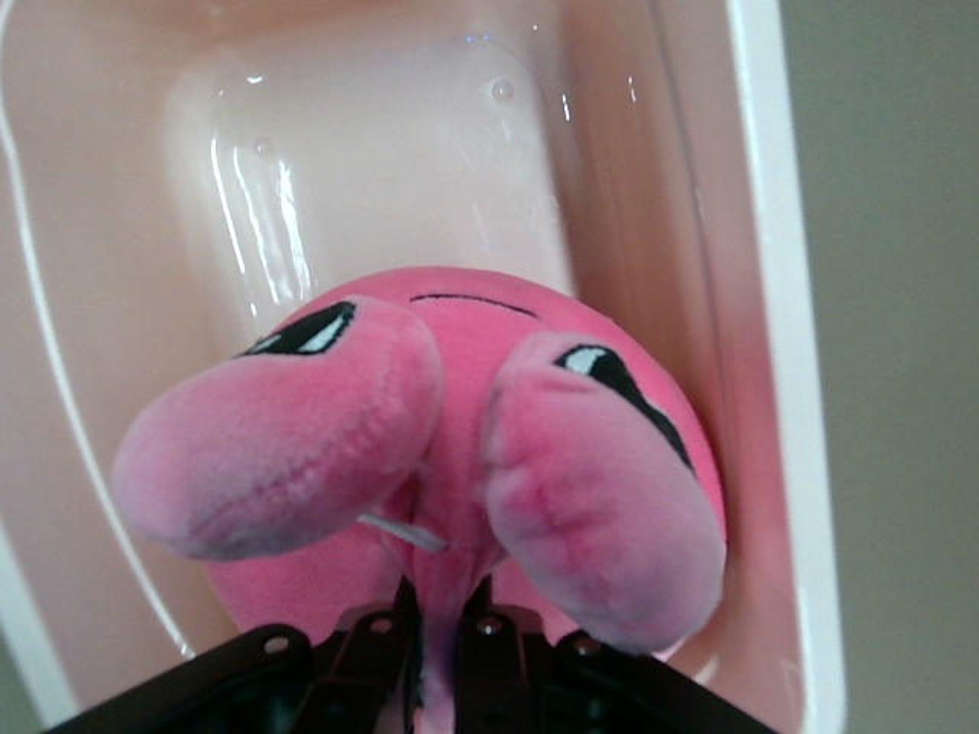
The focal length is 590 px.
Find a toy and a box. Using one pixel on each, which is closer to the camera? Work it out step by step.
Toy: at (459, 459), depth ≈ 11.9 cm
Box: at (765, 306), depth ≈ 15.5 cm
Compare the depths: 11.9 < 15.5
Closer to the camera: toy
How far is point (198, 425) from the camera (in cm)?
9.5
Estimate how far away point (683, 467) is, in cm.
10.6
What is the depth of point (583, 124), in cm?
26.5
